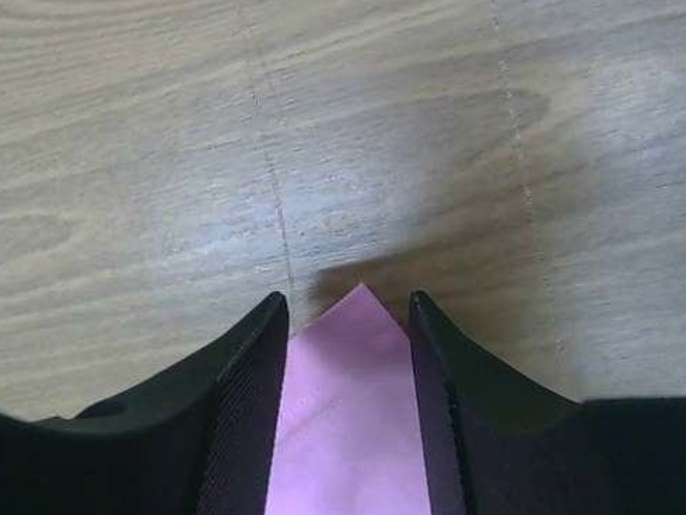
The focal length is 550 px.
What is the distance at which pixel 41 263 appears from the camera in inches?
7.56

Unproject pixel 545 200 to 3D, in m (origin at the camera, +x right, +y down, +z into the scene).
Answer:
(0.051, -0.014, 0.136)

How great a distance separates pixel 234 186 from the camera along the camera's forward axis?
16.3 centimetres

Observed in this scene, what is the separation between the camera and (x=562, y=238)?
13.7cm

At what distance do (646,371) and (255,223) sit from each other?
4.45 inches

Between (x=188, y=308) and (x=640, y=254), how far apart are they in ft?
0.430

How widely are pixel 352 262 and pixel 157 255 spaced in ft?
0.211

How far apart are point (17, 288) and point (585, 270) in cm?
18.6

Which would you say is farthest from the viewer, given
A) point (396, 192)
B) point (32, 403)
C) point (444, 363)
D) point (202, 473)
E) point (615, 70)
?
point (32, 403)

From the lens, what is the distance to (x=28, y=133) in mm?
183

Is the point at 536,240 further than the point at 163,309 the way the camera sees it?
No

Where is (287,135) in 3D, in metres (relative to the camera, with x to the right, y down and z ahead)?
(-0.015, -0.035, 0.155)

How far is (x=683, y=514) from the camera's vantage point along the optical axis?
0.029 meters

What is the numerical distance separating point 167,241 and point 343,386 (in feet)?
0.232

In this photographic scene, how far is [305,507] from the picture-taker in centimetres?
17.7

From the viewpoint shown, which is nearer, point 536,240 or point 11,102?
point 536,240

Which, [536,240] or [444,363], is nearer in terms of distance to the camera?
[444,363]

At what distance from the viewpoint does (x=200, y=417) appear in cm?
7.5

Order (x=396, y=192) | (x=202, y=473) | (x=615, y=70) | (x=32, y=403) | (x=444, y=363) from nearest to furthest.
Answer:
(x=202, y=473)
(x=444, y=363)
(x=615, y=70)
(x=396, y=192)
(x=32, y=403)

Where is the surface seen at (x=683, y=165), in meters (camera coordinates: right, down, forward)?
(0.081, -0.022, 0.125)

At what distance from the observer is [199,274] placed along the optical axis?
173 mm

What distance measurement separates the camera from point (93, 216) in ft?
0.594

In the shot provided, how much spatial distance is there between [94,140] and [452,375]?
0.464ft
